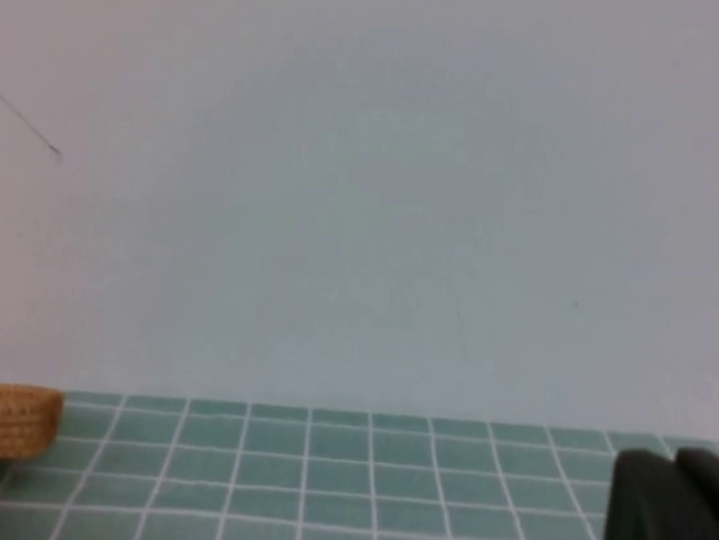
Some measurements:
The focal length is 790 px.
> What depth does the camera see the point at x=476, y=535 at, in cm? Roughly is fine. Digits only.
51
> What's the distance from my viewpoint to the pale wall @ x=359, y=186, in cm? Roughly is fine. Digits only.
55
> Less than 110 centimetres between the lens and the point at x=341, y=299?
Yes
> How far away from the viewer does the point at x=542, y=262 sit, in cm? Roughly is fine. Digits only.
58
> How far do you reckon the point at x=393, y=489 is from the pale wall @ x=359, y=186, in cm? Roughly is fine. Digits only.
21
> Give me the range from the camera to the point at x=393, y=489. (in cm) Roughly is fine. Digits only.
54
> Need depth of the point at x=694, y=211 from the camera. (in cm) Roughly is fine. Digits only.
57
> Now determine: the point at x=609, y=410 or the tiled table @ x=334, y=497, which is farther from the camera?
point at x=609, y=410
